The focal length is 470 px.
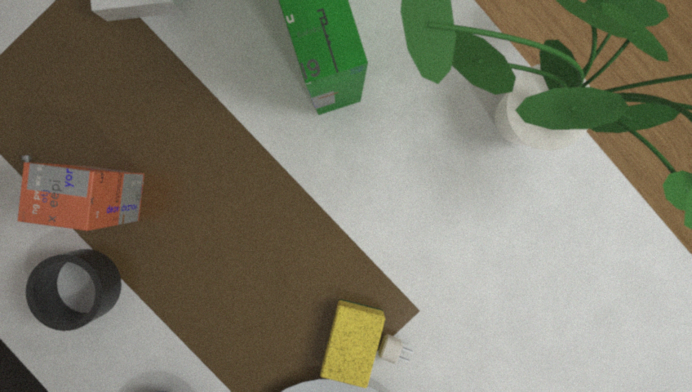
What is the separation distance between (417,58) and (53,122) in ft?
1.709

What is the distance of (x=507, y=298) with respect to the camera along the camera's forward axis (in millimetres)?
618

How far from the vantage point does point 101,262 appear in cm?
59.2

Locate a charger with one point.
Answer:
[392, 349]

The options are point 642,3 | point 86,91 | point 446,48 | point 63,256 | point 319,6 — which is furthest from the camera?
point 86,91

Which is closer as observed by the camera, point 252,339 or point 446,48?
point 446,48

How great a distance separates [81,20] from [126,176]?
22.4cm

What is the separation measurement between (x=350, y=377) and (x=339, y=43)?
401 millimetres

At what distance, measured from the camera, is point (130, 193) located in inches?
22.75

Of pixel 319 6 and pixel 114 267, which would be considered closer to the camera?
pixel 319 6

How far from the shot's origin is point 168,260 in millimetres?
616

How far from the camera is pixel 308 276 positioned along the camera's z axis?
2.022 ft

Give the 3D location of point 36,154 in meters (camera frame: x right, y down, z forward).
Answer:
(-0.405, -0.054, 0.611)

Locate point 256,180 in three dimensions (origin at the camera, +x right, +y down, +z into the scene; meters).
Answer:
(-0.117, -0.020, 0.612)

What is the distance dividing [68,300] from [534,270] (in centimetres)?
61.7

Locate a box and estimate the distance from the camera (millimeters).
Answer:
(79, 196), 489 millimeters

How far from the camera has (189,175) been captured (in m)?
0.612

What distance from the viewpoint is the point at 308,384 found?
0.599 m

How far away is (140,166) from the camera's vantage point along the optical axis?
61.2 centimetres

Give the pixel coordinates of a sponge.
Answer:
(352, 343)
